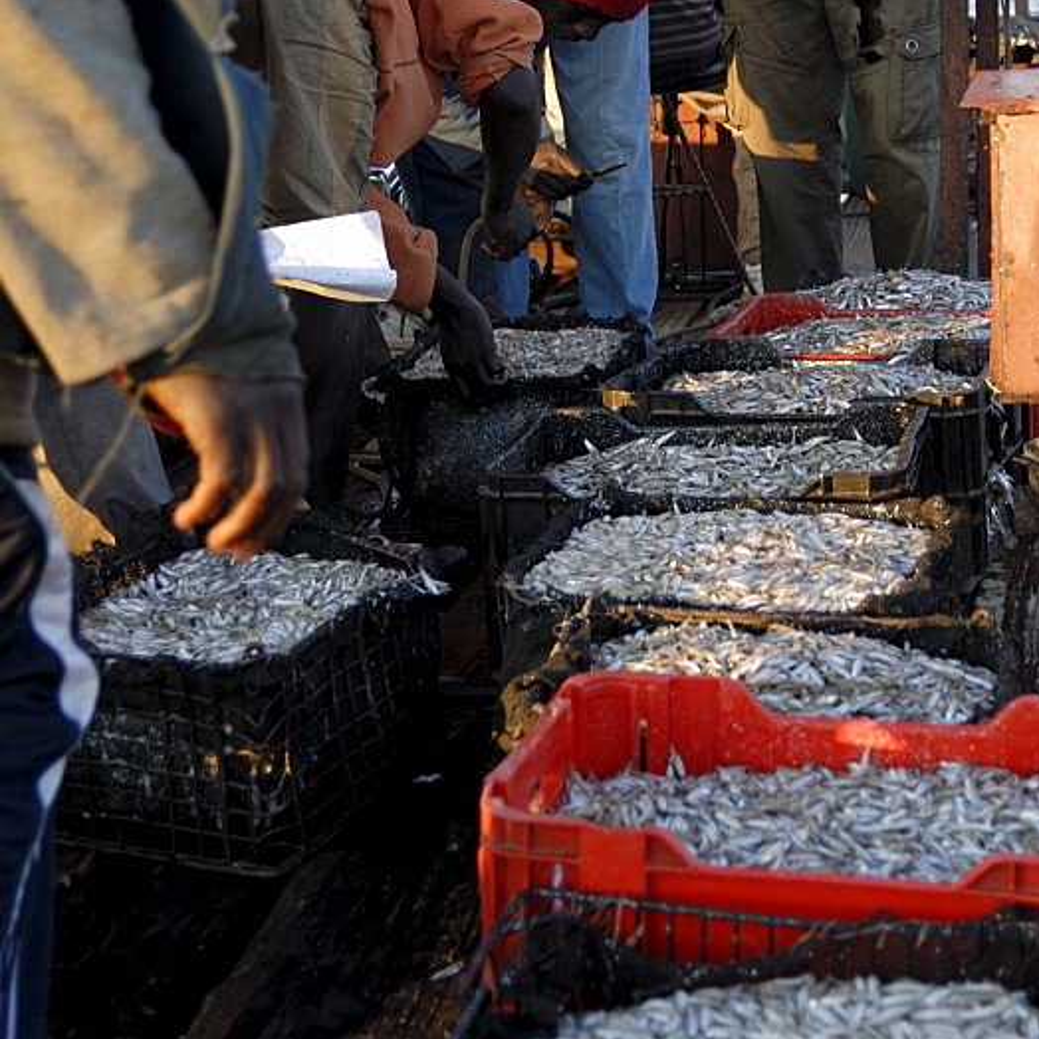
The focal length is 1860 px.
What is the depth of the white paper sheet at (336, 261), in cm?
369.5
